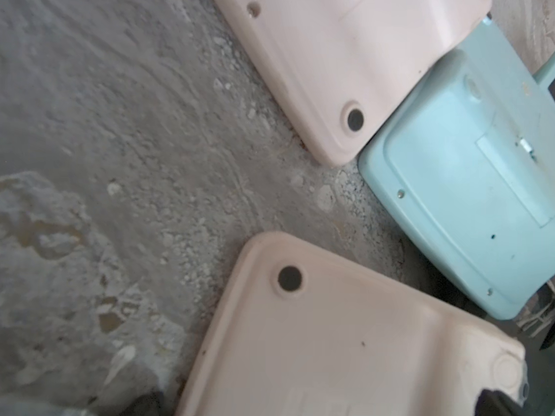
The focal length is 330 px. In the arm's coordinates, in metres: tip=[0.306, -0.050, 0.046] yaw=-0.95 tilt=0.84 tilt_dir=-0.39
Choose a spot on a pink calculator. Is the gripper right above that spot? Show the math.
Pink calculator: pixel (316, 375)
Where the gripper would land: (297, 389)
Gap right in the image: about 0.006 m
Gap up in the image: about 0.002 m
Image right, in the arm's axes = (cos(yaw), sin(yaw)) = (cos(-0.95), sin(-0.95)) = (0.582, -0.813)
Image up, in the arm's axes = (-sin(yaw), cos(yaw)) = (0.813, 0.582)
Move = gap right * image right + gap up * image up = 0.006 * (0.582, -0.813) + 0.002 * (0.813, 0.582) = (0.005, -0.004) m
New position = tip + move = (0.306, -0.050) + (0.005, -0.004) = (0.311, -0.054) m
Length of the move = sqrt(0.005^2 + (-0.004)^2) = 0.006 m
Lined up (within 0.02 m)? 0.006 < 0.02, so yes
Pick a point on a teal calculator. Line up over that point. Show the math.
Teal calculator: pixel (470, 202)
Where the gripper would land: (297, 389)
Gap right in the image: about 0.088 m
Gap up in the image: about 0.053 m
Image right, in the arm's axes = (cos(yaw), sin(yaw)) = (cos(-0.95), sin(-0.95)) = (0.582, -0.813)
Image up, in the arm's axes = (-sin(yaw), cos(yaw)) = (0.813, 0.582)
Move = gap right * image right + gap up * image up = 0.088 * (0.582, -0.813) + 0.053 * (0.813, 0.582) = (0.094, -0.041) m
New position = tip + move = (0.306, -0.050) + (0.094, -0.041) = (0.400, -0.091) m
Length of the move = sqrt(0.094^2 + (-0.041)^2) = 0.103 m
Lined up before moving (within 0.02 m)? 0.103 >= 0.02, so no
